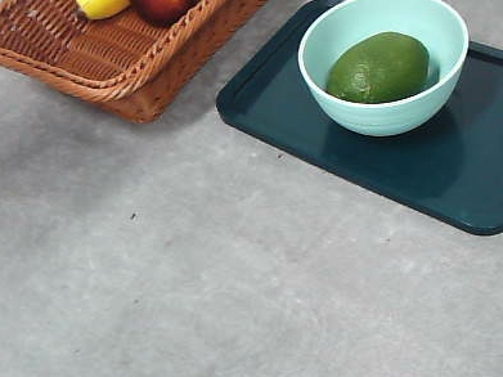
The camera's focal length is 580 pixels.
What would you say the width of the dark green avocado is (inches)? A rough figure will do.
about 3 inches

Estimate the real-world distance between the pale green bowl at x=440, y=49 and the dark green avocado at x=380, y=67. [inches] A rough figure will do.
about 2 inches

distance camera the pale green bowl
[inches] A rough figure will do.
about 17 inches

